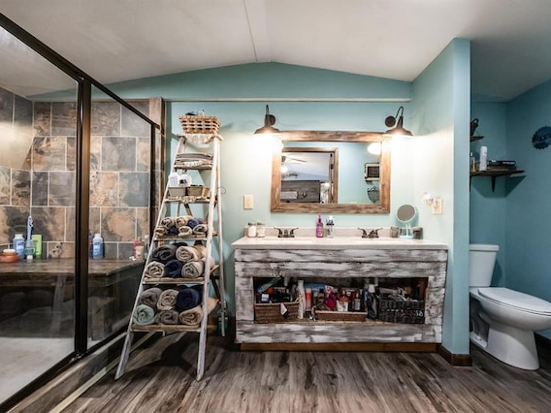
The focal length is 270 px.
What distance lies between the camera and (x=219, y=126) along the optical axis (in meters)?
2.43

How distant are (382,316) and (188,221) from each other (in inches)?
62.2

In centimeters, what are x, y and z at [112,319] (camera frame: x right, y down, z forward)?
(-118, 82, 202)

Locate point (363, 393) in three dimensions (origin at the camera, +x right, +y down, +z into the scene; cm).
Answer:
(50, 106, 154)

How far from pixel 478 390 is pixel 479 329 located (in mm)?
756

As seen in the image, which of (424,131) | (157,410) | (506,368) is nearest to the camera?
(157,410)

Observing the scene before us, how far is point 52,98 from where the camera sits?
7.40 feet

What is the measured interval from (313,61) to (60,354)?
110 inches

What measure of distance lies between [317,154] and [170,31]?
4.84 ft

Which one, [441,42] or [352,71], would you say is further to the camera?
[352,71]

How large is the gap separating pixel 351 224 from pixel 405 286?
26.7 inches

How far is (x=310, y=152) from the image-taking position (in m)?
2.51

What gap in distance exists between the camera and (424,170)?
2.24m

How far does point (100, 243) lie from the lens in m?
2.36

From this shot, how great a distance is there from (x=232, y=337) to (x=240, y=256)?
774mm

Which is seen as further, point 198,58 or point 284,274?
point 198,58

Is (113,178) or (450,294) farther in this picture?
(113,178)

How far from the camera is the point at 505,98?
245cm

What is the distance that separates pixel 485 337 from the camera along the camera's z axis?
6.85 feet

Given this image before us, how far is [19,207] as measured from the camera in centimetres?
226

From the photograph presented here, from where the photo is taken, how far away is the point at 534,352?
1.76 meters

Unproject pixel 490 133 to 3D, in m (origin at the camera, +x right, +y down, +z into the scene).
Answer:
(2.02, -0.69, 2.51)

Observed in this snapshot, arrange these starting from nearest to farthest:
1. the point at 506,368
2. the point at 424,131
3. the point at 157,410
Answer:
the point at 157,410, the point at 506,368, the point at 424,131
